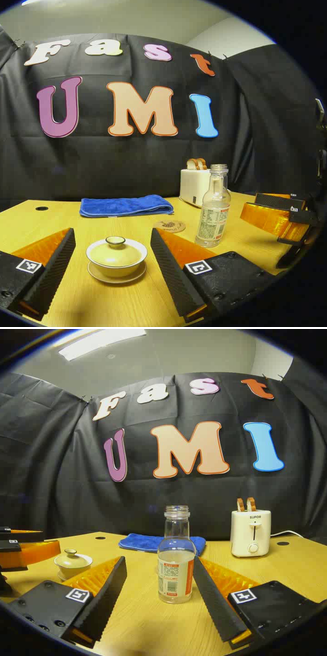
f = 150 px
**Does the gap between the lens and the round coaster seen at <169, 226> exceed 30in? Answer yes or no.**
no

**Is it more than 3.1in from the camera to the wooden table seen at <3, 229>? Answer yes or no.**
yes

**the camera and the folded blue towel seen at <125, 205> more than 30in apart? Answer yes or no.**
no

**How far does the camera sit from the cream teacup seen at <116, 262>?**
around 5.6in

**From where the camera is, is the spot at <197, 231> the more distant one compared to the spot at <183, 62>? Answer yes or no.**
no

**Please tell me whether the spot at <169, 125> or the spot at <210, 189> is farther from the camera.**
the spot at <169, 125>

